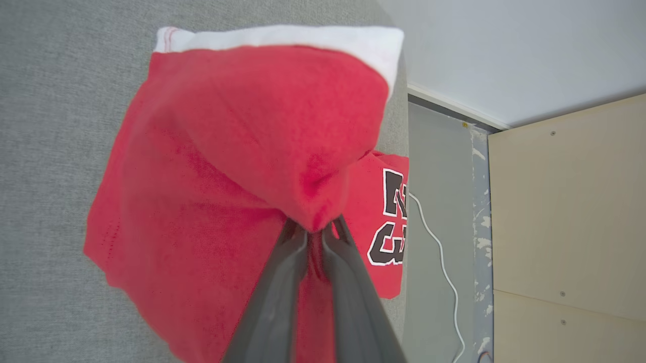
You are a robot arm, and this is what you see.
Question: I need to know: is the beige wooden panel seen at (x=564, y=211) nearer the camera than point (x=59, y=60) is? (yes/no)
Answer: no

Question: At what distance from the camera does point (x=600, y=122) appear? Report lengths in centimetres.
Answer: approximately 67.5 cm

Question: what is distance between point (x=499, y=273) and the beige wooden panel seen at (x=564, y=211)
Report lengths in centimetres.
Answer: approximately 31.7 cm

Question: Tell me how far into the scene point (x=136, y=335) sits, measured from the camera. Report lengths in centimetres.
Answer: approximately 16.6 cm

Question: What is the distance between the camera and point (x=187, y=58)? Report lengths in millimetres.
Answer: approximately 148 mm

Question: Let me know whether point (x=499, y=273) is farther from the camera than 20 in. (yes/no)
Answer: yes

